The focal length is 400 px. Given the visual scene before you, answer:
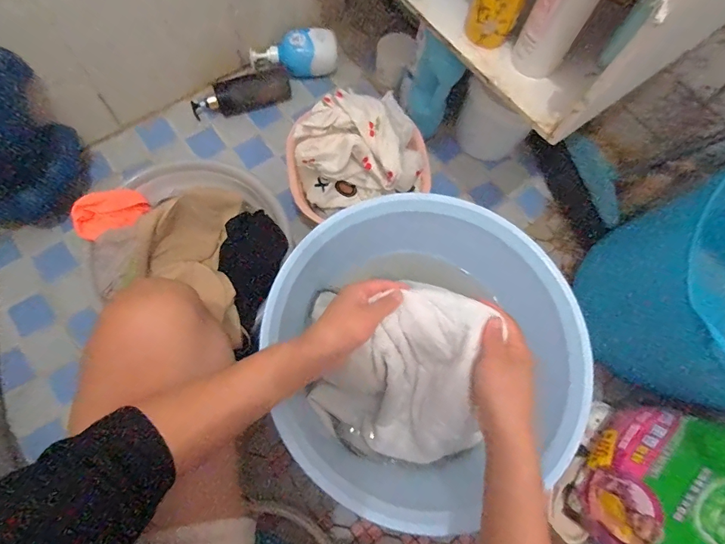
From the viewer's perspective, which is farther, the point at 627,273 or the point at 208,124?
the point at 208,124

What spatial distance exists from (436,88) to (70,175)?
80.9 cm

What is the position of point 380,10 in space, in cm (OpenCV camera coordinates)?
(4.3, -66.9, 102.4)

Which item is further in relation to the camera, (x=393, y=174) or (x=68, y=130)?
(x=68, y=130)

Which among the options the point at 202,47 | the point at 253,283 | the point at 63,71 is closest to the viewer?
the point at 253,283

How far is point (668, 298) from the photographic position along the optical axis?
73.5cm

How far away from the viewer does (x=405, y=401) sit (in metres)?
0.505

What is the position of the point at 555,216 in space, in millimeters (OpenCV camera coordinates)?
(446, -129, 948)

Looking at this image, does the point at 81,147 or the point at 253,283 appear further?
the point at 81,147

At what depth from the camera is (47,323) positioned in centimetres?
78.0

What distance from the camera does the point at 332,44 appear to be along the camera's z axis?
3.014ft

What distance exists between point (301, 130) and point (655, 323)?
72.5 cm

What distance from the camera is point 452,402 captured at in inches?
18.42

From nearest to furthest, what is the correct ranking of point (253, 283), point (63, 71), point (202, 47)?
1. point (253, 283)
2. point (63, 71)
3. point (202, 47)

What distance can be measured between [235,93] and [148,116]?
20.8 cm

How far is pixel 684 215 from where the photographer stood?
2.421ft

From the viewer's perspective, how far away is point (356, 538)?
69.8 cm

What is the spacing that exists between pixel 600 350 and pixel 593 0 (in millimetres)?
614

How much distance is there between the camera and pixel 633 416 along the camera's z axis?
0.695m

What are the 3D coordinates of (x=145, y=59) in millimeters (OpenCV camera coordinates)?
(-462, -451, 823)

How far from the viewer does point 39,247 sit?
79.5cm

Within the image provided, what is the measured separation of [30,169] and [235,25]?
53.9cm

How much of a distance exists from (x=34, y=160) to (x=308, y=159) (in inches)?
22.14
